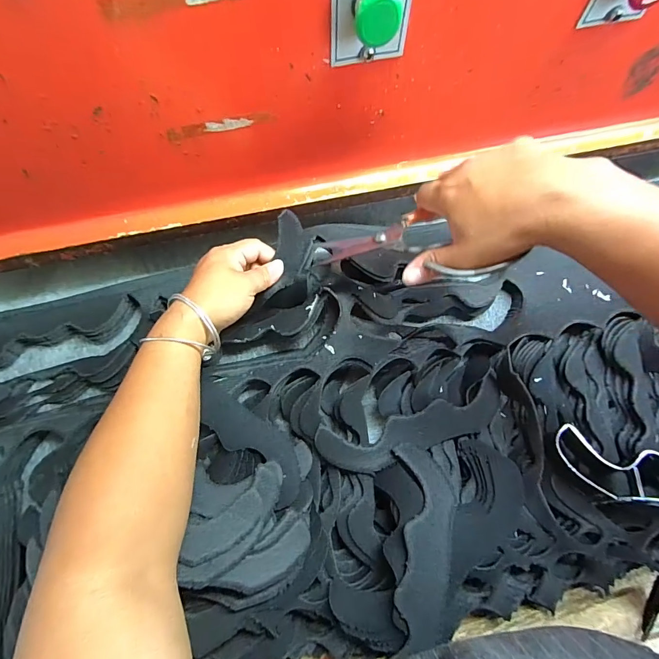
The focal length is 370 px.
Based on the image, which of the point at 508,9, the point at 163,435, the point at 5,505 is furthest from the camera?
the point at 5,505

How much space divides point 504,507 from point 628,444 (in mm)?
177

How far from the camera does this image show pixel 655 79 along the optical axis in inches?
15.86

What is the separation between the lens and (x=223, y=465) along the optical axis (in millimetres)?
370

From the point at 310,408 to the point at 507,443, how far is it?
228mm

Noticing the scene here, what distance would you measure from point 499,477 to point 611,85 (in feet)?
1.398

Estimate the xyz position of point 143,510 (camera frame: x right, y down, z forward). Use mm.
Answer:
(-129, 126, 247)

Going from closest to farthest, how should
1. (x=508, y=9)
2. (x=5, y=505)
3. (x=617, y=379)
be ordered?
(x=508, y=9), (x=5, y=505), (x=617, y=379)

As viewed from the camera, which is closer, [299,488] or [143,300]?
[299,488]

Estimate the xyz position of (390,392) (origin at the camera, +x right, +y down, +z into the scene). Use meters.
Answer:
(0.068, 0.072, 0.404)

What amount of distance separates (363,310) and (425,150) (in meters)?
0.197

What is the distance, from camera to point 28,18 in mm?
246

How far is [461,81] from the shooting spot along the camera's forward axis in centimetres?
35.8

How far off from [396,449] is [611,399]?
0.269 metres

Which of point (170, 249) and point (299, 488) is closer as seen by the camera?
point (299, 488)

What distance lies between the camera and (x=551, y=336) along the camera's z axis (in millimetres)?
421

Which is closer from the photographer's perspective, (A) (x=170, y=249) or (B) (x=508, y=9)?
(B) (x=508, y=9)

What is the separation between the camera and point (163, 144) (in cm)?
34.6

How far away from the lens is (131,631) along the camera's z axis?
0.648ft

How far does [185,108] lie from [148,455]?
0.282m

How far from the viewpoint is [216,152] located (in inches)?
14.29

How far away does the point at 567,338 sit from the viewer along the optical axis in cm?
45.7

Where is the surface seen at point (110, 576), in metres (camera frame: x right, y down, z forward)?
(-0.134, 0.152, 0.215)
